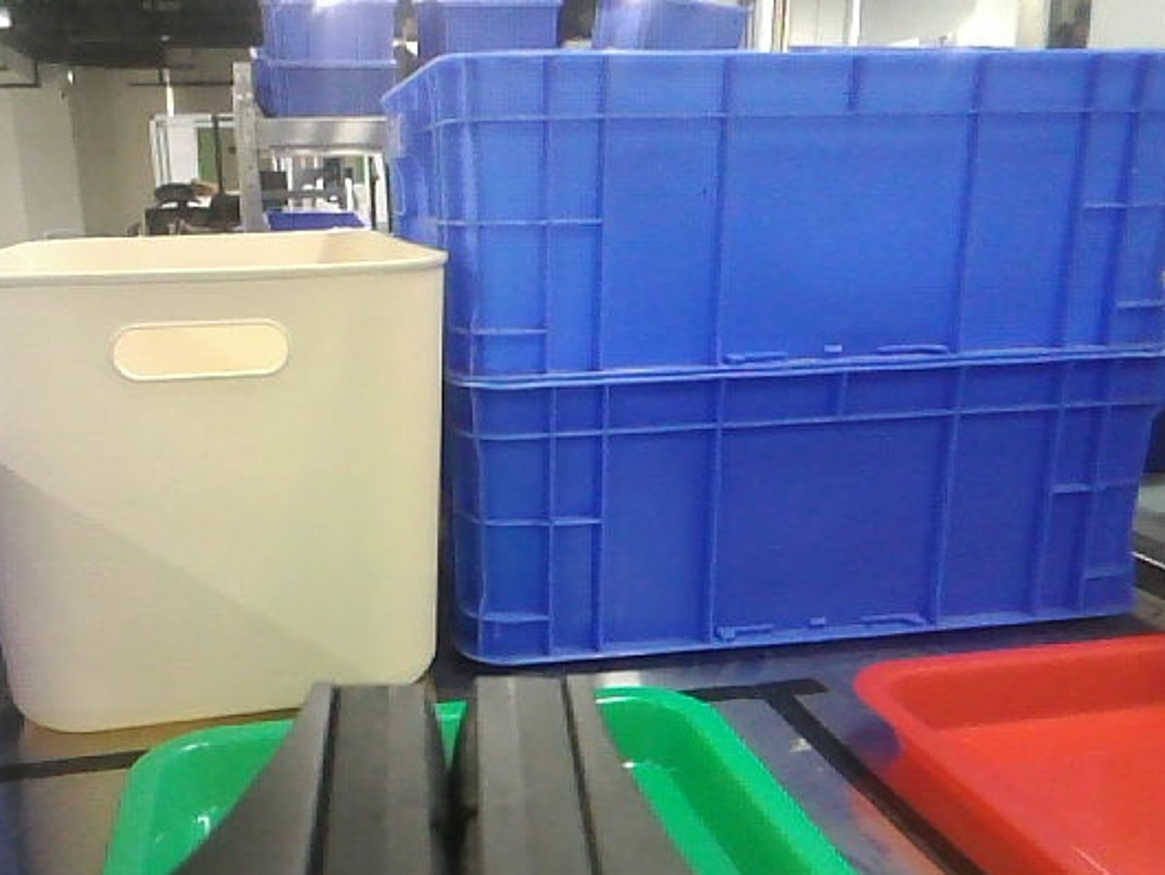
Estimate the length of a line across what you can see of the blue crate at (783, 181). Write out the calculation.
Real size ≈ 15.2 cm
Opposite edges: (779, 56), (791, 359)
Size in pixels = √((791 - 779)² + (359 - 56)²) = 303 px
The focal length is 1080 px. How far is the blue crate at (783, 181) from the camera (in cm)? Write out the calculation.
Depth = focal length × real size / size in pixels = 1080 × 15.2 / 303 = 54.2 cm
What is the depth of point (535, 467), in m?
0.573
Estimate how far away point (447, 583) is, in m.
0.638
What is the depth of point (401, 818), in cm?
8.7
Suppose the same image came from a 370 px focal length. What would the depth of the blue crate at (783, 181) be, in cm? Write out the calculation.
Depth = focal length × real size / size in pixels = 370 × 15.2 / 303 = 18.6 cm
